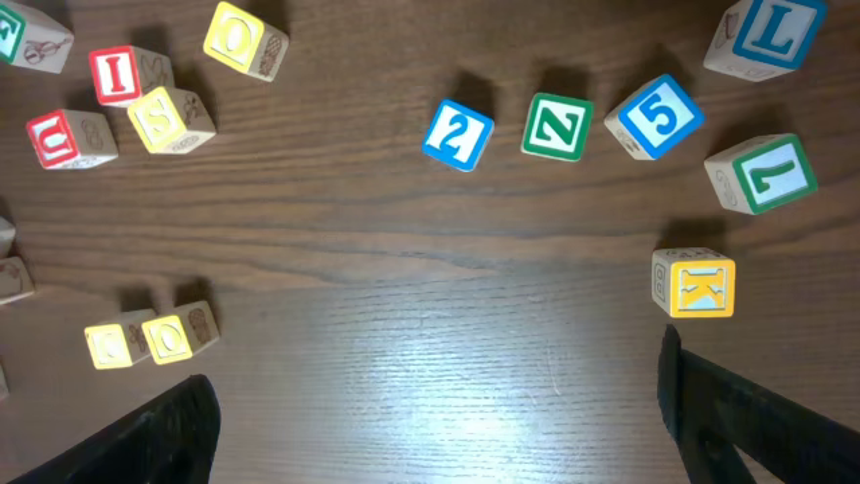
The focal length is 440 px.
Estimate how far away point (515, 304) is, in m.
0.27
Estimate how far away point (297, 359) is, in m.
0.30
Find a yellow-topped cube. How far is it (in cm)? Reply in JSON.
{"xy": [246, 42], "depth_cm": 23.7}
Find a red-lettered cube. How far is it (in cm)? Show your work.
Position in the image: (132, 69)
Edges: (126, 46), (138, 99)
Span in pixels = sqrt((138 - 126)^2 + (99 - 46)^2) = 54 px
True span ≈ 3.0 cm
Depth = focal length * true span / span in pixels = 440 * 3.0 / 54 = 24.4 cm
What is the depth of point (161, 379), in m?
0.33
